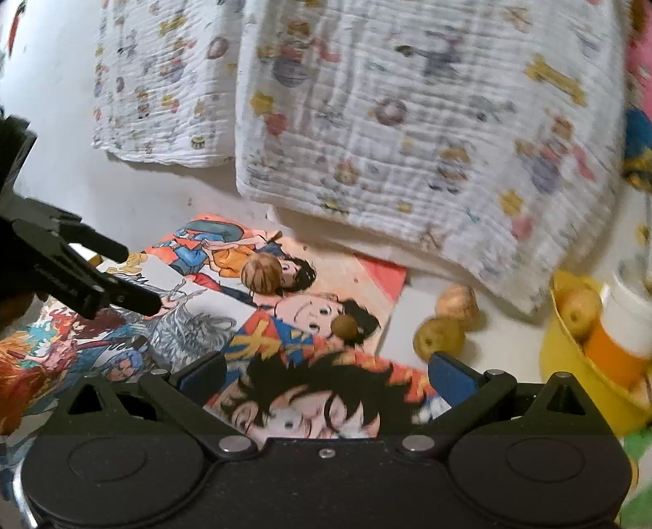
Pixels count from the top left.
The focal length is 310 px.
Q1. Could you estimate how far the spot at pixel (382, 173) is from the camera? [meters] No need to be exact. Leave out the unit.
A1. 0.35

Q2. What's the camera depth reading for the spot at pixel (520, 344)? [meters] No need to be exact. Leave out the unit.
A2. 0.33

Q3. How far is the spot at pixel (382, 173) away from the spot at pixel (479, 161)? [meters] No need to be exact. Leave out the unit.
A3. 0.11

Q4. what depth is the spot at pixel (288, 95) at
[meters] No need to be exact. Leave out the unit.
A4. 0.32

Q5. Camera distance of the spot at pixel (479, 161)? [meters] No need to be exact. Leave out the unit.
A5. 0.29

